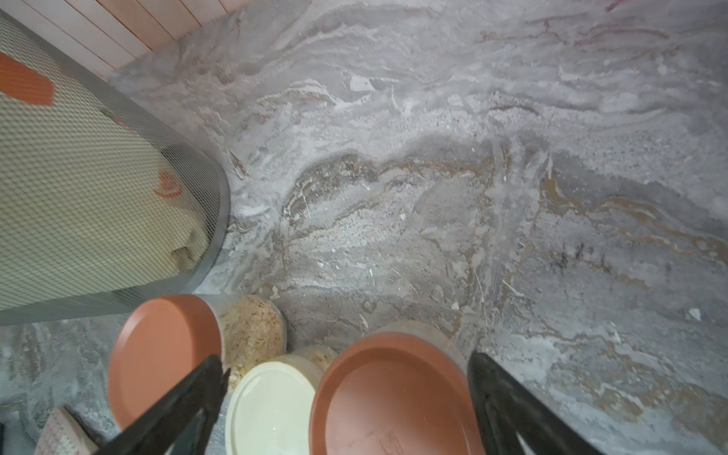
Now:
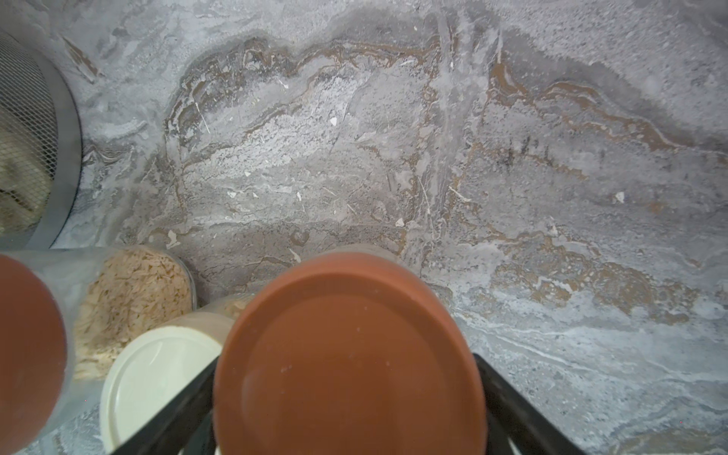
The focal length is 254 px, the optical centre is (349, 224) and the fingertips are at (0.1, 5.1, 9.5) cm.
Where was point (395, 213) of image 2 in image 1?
[451, 297]
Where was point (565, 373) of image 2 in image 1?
out of view
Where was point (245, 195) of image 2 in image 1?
[330, 266]
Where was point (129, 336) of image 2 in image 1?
[244, 363]
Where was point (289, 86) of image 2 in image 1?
[370, 188]
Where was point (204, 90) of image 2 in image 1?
[310, 188]
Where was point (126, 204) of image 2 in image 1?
[248, 262]
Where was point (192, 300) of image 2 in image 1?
[283, 343]
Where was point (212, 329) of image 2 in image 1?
[305, 371]
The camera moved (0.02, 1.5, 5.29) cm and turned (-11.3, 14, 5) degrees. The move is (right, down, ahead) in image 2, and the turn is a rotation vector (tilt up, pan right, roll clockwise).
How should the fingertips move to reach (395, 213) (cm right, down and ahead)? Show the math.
Same point in image 1: (451, 297)
Lens distortion: small, but non-square pixels can throw off triangulation
Depth by eye: about 18.6 cm
Right of the camera = (x - centre x) * depth / focal length = (395 - 349) * 18.6 / 254 = 3.4 cm
Down from the camera = (y - centre y) * depth / focal length = (213 - 224) * 18.6 / 254 = -0.8 cm
From the fingertips = (right, down, depth) - fingertips = (3.4, -0.8, 18.6) - (0.1, 5.1, 9.5) = (3.3, -5.9, 9.1) cm
If I closed now, would that point be between the fingertips? no
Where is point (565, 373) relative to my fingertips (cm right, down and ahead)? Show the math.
Same point in image 1: out of view, so can't triangulate
Depth by eye: about 16.9 cm
Right of the camera: about 14.4 cm
Down from the camera: about 9.3 cm
From the fingertips = (right, down, depth) - fingertips = (14.4, 9.3, 16.9) - (0.1, 5.1, 9.5) = (14.3, 4.2, 7.4) cm
If I closed now, would that point be between the fingertips? no
